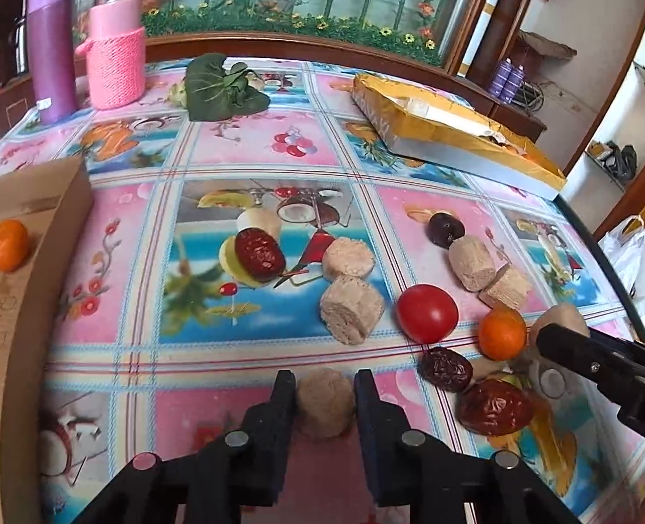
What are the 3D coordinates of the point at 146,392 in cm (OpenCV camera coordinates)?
(-7.6, 5.3, 10.8)

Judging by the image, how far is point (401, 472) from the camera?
0.207ft

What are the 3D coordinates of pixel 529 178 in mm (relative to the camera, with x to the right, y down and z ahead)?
(264, -116, 325)

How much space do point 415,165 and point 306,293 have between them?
0.673 ft

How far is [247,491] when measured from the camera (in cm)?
5.8

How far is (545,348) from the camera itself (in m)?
0.125

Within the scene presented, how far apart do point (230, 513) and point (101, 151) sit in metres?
0.297

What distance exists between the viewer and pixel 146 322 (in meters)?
0.130

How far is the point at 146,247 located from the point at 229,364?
88 millimetres

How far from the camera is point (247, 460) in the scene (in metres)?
0.067

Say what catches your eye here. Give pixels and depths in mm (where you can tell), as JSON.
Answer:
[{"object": "cardboard box", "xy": [0, 342]}, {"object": "tomato", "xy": [427, 313], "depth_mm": 141}, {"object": "tablecloth", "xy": [135, 282], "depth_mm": 143}, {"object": "date", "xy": [446, 370], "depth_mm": 130}, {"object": "beige chunk", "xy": [325, 405], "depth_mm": 104}]

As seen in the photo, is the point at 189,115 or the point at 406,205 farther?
the point at 189,115

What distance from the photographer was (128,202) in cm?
18.0

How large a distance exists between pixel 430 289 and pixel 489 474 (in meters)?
0.100

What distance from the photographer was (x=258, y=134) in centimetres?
26.9

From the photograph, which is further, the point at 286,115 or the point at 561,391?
the point at 286,115

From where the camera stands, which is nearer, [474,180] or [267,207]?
[267,207]

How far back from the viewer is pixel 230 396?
0.117m
